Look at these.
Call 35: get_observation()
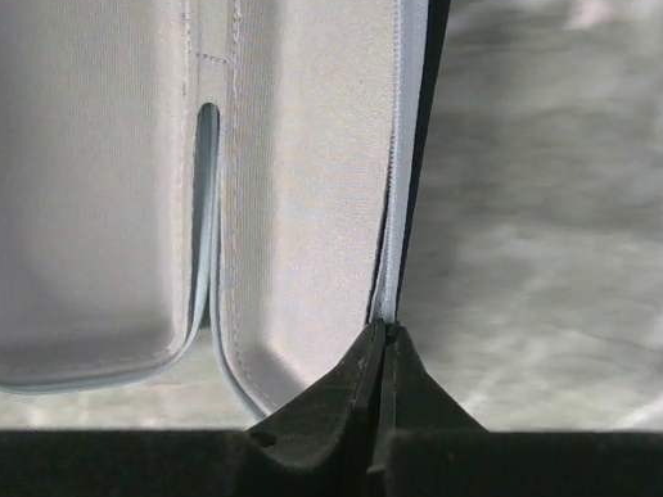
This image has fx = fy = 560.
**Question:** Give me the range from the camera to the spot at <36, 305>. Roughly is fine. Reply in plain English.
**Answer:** Measured from the camera, the spot at <36, 305> is 220 millimeters away.

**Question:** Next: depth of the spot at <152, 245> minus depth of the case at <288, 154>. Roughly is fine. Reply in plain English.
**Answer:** Taking the case at <288, 154> as the reference, the spot at <152, 245> is farther away by 30 millimeters.

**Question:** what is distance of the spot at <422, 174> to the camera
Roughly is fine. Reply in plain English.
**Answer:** The depth of the spot at <422, 174> is 178 millimeters.

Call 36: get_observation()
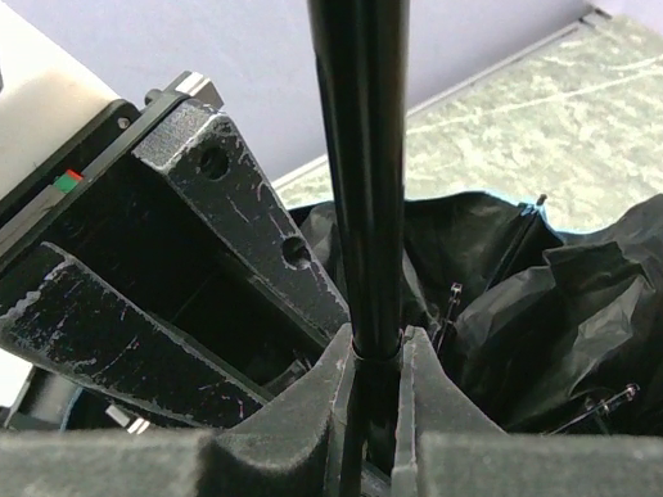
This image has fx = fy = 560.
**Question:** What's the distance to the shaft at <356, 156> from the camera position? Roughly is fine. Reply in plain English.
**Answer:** Looking through the camera, the shaft at <356, 156> is about 71 millimeters away.

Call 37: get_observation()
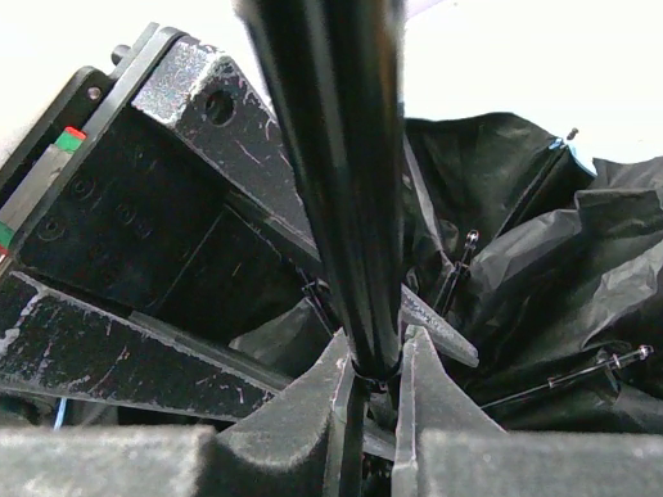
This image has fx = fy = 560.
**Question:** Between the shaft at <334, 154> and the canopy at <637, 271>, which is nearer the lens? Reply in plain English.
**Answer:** Of the canopy at <637, 271> and the shaft at <334, 154>, the shallower in depth is the shaft.

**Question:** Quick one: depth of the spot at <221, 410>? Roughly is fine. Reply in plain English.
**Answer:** The distance from the camera to the spot at <221, 410> is 150 millimeters.

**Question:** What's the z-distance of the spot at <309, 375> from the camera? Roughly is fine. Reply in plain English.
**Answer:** The range from the camera to the spot at <309, 375> is 104 millimeters.

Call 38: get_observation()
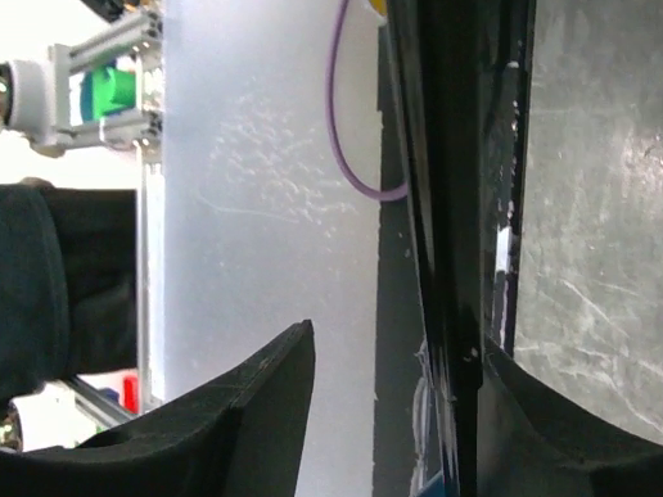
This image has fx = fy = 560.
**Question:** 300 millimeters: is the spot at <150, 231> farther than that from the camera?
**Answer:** Yep

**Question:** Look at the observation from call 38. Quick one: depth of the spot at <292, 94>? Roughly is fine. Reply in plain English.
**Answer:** Measured from the camera, the spot at <292, 94> is 529 millimeters away.

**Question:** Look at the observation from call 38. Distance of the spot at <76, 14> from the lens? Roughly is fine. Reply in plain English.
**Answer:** The spot at <76, 14> is at a depth of 2365 millimeters.

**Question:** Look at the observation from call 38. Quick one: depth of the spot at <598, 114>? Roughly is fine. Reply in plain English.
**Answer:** Seen from the camera, the spot at <598, 114> lies at a depth of 312 millimeters.

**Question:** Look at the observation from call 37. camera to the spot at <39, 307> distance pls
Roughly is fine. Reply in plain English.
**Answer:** The spot at <39, 307> has a depth from the camera of 119 millimeters.

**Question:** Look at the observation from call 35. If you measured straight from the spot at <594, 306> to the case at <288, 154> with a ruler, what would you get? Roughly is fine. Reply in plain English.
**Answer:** The Euclidean distance from the spot at <594, 306> to the case at <288, 154> measures 115 millimeters.

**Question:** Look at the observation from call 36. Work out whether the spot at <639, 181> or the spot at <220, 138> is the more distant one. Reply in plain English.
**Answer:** Out of the spot at <639, 181> and the spot at <220, 138>, the one further from the camera is the spot at <639, 181>.

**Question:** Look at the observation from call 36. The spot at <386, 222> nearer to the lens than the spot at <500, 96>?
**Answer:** Yep

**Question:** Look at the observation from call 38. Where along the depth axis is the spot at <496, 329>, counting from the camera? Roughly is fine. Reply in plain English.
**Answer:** The estimated depth of the spot at <496, 329> from the camera is 366 millimeters.

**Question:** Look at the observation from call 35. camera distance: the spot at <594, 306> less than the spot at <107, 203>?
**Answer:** Yep

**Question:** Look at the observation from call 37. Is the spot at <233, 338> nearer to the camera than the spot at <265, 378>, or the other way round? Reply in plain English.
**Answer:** Between the spot at <233, 338> and the spot at <265, 378>, the nearer to the camera turns out to be the spot at <265, 378>.

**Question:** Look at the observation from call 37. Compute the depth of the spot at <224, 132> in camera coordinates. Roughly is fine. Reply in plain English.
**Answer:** From where the picture was taken, the spot at <224, 132> is about 130 millimeters away.

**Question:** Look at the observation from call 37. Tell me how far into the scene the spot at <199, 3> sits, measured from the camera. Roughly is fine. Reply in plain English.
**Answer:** The depth of the spot at <199, 3> is 608 millimeters.

